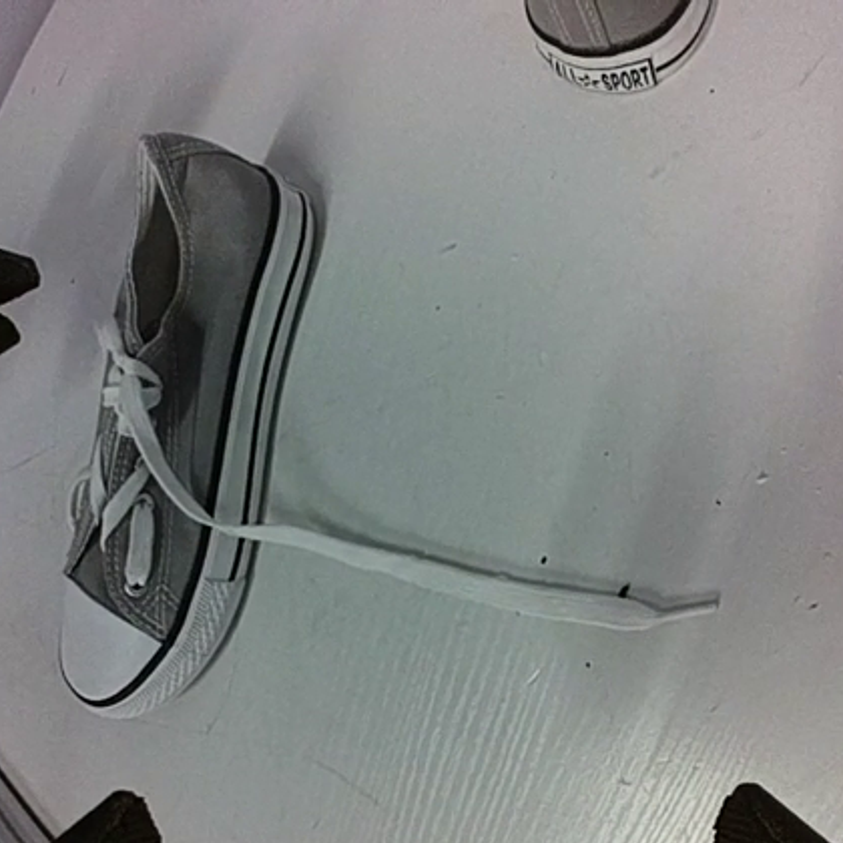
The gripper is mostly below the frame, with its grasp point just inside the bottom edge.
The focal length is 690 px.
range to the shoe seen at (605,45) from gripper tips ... 23.0 cm.
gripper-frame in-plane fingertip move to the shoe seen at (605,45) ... Right 5.5 cm / up 13.2 cm.
